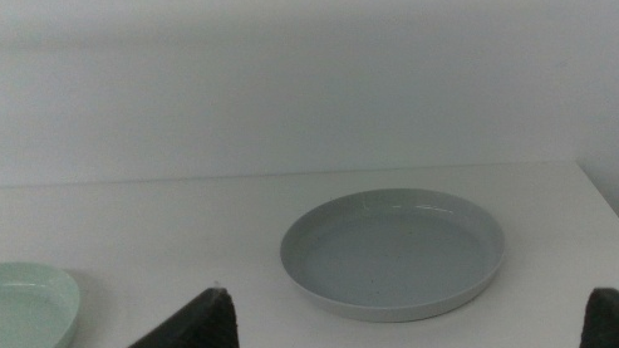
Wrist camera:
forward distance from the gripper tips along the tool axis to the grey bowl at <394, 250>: 342 mm
